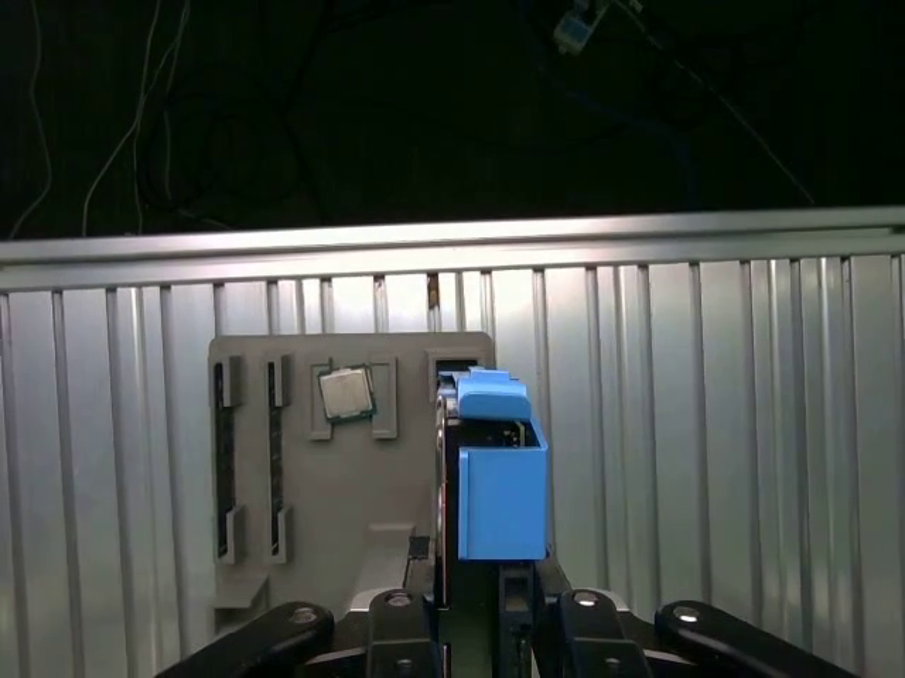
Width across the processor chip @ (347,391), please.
35 mm
